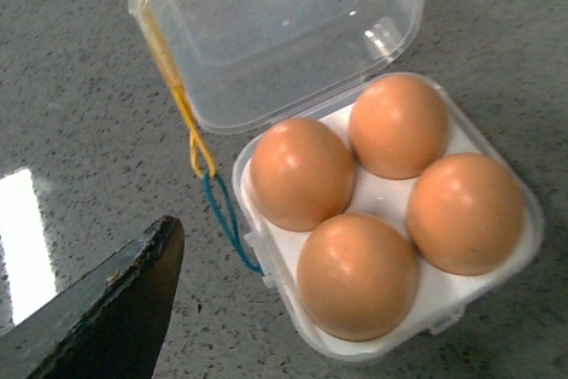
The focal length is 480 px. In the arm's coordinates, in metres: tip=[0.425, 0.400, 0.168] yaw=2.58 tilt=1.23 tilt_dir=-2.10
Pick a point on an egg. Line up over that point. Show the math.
Egg: at (467, 200)
Where the gripper would land: (373, 333)
Error right in the picture ≈ 0.034 m
Error up in the picture ≈ 0.036 m
Picture right, in the arm's axes = (cos(yaw), sin(yaw)) = (cos(2.58), sin(2.58)) = (-0.846, 0.533)
Picture up, in the arm's axes = (-sin(yaw), cos(yaw)) = (-0.533, -0.846)
Move = error right · picture right + error up · picture up = 0.034 · (-0.846, 0.533) + 0.036 · (-0.533, -0.846) = (-0.048, -0.012) m
Target = tip + move = (0.425, 0.400) + (-0.048, -0.012) = (0.377, 0.388) m
Length of the move = √((-0.048)² + (-0.012)²) = 0.049 m
Lined up already (within 0.02 m)? 0.049 ≥ 0.02, so no
